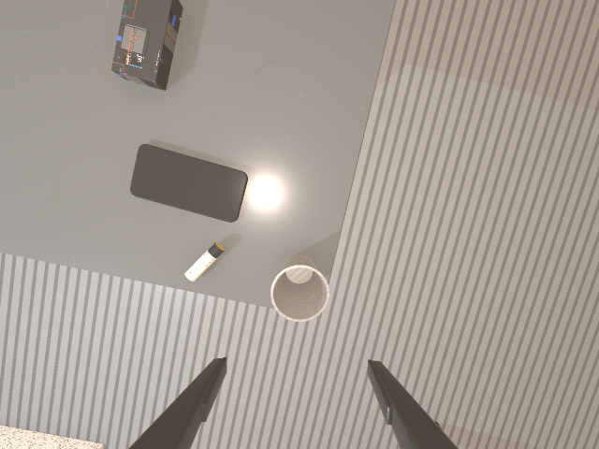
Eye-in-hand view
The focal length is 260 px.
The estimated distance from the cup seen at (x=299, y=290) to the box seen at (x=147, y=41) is 38.4 cm.
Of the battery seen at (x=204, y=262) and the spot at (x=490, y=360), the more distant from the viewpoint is the spot at (x=490, y=360).
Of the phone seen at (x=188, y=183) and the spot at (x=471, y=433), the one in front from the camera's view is the phone seen at (x=188, y=183).
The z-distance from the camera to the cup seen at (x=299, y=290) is 36.8 cm.
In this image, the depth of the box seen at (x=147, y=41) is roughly 32.9 cm.
